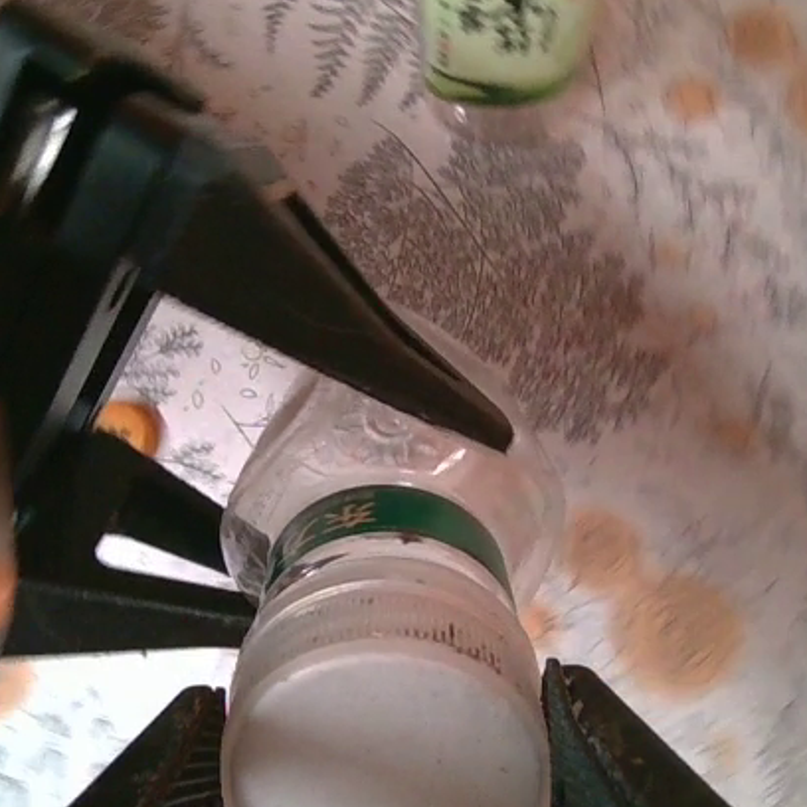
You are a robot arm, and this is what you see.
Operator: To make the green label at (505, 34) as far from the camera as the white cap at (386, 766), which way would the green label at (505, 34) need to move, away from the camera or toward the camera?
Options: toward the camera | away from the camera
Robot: toward the camera
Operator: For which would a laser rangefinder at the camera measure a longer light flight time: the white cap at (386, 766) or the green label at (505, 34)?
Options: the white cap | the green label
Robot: the green label
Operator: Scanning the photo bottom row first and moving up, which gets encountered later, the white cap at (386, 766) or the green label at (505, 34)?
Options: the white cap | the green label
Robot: the green label
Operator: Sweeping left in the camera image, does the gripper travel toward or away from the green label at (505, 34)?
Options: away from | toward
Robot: away from
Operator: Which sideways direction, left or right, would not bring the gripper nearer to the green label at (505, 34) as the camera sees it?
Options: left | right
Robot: left
